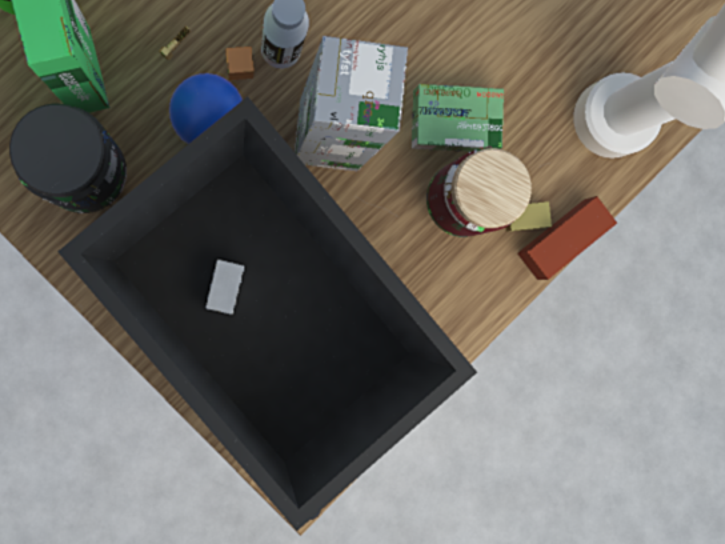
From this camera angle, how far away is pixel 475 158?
71.6 centimetres

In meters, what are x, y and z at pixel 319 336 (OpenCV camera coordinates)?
(-0.046, 0.068, 0.783)

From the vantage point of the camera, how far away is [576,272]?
1.654 metres

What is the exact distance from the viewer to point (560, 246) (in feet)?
2.630

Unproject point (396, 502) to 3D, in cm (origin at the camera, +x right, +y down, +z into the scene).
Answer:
(7.0, 48.2, 157.4)

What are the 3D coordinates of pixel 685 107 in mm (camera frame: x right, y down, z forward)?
(278, -142, 675)

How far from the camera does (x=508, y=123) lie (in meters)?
0.827

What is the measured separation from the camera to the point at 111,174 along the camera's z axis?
0.669m

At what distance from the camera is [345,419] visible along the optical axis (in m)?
0.750

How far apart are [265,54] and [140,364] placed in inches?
13.60

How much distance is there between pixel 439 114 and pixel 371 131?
199 mm

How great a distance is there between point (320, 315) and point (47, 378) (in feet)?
2.990

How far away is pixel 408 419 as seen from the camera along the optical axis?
0.627 meters

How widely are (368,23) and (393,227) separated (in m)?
0.220

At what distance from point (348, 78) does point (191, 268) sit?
28.0 centimetres

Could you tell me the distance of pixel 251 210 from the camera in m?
0.774

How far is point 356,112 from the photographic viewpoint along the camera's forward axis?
0.593 m

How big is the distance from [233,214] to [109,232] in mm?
188
